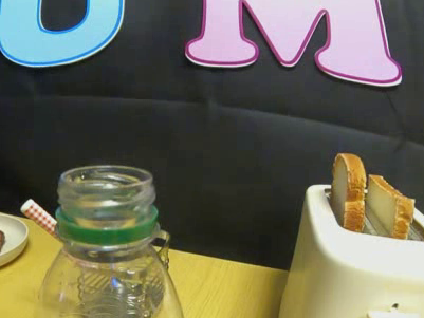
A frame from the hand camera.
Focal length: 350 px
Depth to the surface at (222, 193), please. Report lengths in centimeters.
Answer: 56.9 cm
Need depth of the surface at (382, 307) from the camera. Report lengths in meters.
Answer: 0.182 m
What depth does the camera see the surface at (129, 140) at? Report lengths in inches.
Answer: 23.1 in
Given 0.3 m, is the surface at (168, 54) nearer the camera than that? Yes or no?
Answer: No
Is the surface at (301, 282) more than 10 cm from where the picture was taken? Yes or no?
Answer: Yes
